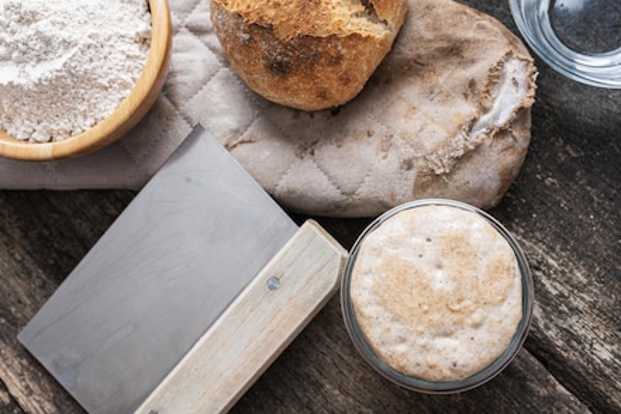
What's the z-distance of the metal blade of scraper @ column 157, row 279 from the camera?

62.5 cm.

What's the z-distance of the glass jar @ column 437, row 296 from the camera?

57.0 cm.

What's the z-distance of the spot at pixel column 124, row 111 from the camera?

58.6 cm.

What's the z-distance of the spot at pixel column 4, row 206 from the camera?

66.4 cm.

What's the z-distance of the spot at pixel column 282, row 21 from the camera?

57.7 cm.

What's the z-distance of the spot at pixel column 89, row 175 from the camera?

63.9 cm.

